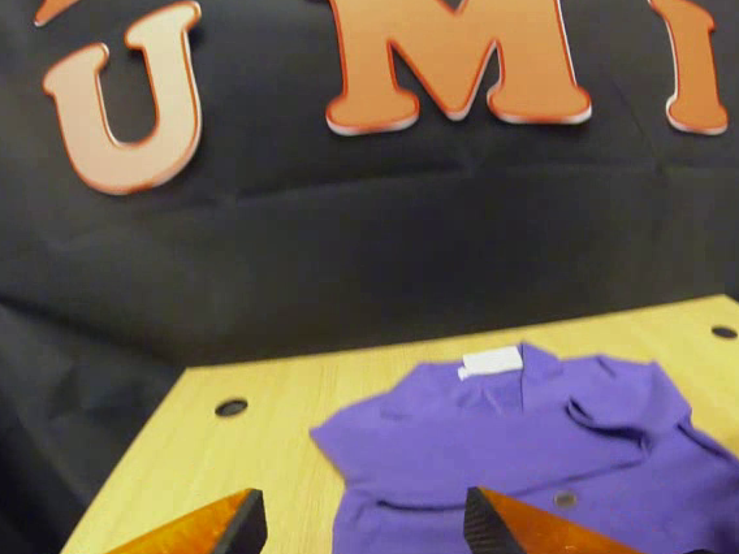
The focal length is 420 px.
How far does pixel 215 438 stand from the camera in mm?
505

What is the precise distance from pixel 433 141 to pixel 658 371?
470mm

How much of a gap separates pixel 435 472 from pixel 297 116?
20.95 inches

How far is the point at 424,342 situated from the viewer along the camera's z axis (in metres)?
0.71

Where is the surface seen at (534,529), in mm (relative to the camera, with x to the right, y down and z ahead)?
(50, 83, 95)

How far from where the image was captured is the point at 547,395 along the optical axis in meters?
0.49

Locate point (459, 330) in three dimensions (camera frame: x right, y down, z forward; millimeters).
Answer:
(156, 103, 698)

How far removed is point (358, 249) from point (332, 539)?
1.468 feet

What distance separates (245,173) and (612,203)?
1.865 feet

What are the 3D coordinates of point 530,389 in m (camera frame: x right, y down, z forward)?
(0.216, 0.166, 0.508)

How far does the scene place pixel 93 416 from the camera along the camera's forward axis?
69.9 cm

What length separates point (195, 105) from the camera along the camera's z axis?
1.715ft

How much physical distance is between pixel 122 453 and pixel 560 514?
0.85 metres

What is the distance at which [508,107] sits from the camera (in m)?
0.51

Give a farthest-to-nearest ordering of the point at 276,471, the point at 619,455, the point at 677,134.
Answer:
the point at 677,134, the point at 276,471, the point at 619,455

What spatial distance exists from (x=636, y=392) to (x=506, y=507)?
44.0 cm

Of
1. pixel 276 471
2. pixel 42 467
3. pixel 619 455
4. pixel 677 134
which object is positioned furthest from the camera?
pixel 42 467

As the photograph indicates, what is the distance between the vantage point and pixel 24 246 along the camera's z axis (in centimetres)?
59.8

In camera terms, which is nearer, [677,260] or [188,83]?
[188,83]

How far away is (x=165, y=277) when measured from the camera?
641 mm

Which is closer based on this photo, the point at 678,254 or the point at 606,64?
the point at 606,64

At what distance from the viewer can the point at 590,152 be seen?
55.0 centimetres

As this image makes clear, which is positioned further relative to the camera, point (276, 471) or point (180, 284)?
point (180, 284)
